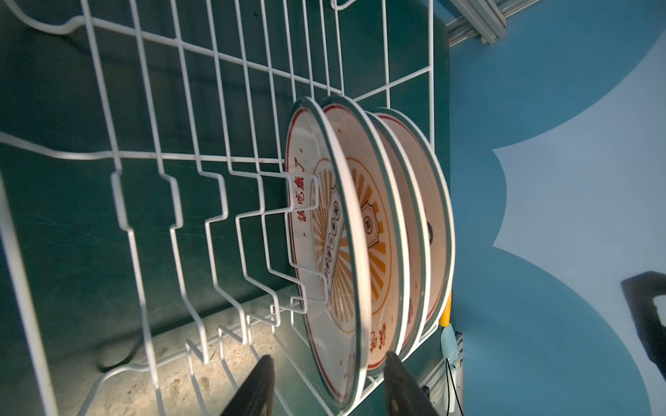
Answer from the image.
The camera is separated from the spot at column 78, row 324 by 17 cm.
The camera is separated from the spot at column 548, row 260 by 50 cm.
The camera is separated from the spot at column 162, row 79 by 19 cm.
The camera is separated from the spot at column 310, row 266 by 23 cm.
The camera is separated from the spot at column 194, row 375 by 22 cm.
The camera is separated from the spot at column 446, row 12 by 48 cm.
